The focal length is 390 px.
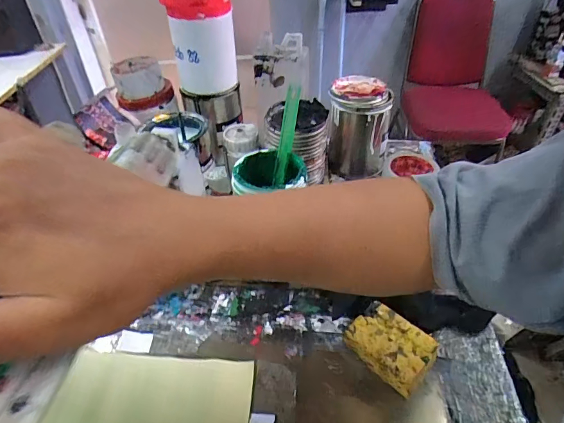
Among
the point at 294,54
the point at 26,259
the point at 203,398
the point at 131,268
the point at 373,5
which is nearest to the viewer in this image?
the point at 26,259

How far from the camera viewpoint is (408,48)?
2064 millimetres

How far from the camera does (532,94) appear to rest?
2050 mm

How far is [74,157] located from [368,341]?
38.8 centimetres

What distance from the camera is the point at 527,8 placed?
5.932 ft

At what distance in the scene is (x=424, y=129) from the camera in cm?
196.9

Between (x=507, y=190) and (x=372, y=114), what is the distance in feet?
1.400

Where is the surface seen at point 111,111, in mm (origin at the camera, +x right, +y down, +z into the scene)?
(-277, -162, 625)

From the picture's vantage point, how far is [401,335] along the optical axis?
1.528ft

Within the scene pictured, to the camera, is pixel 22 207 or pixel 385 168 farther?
pixel 385 168

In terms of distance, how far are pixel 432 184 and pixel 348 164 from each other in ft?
1.511

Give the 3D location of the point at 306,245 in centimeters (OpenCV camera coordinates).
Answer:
(1.7, 2.3, 26.4)

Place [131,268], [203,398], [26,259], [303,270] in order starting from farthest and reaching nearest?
[203,398], [303,270], [131,268], [26,259]

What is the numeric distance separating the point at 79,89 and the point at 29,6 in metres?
0.373

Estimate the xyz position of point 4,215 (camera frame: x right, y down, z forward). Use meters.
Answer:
(-0.105, 0.001, 0.146)

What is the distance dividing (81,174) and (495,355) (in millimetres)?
501

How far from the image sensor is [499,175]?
0.944ft

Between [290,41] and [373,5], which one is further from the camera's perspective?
[373,5]

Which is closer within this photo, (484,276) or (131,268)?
(131,268)

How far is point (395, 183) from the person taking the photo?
31.5cm

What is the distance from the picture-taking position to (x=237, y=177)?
501 millimetres

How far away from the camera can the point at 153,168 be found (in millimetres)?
266
